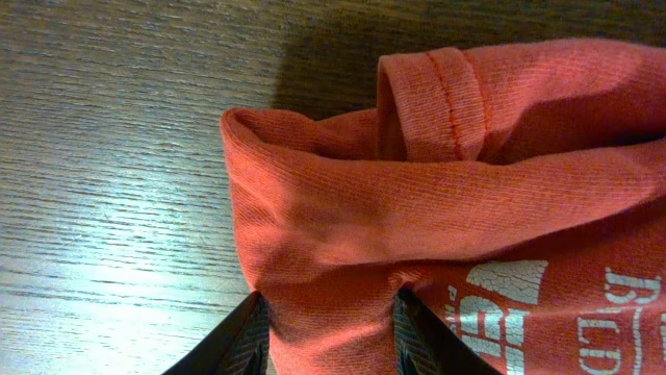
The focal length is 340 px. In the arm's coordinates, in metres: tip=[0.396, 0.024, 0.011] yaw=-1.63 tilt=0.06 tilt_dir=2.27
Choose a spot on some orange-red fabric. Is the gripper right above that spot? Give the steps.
Orange-red fabric: pixel (472, 193)
Where the gripper would land: (330, 307)
Offset right in the picture ≈ 0.030 m
Offset up in the picture ≈ 0.042 m
Picture right, in the arm's axes = (cos(yaw), sin(yaw)) = (cos(-1.63), sin(-1.63)) = (-0.059, -0.998)
Picture up, in the arm's axes = (-sin(yaw), cos(yaw)) = (0.998, -0.059)
Move = offset right · picture right + offset up · picture up = 0.030 · (-0.059, -0.998) + 0.042 · (0.998, -0.059) = (0.040, -0.032) m
Goal = tip + move = (0.396, 0.024) + (0.040, -0.032) = (0.436, -0.008) m
Length of the move = √(0.040² + (-0.032)²) = 0.051 m
Lined up (within 0.02 m)? 0.051 ≥ 0.02, so no
